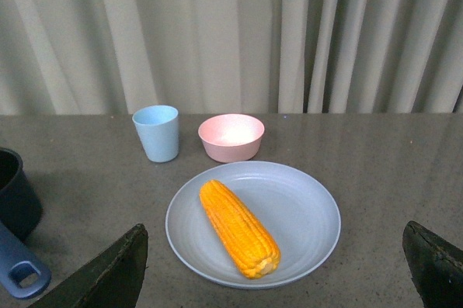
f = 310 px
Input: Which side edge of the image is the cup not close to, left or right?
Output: right
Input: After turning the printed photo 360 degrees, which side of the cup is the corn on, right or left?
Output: right
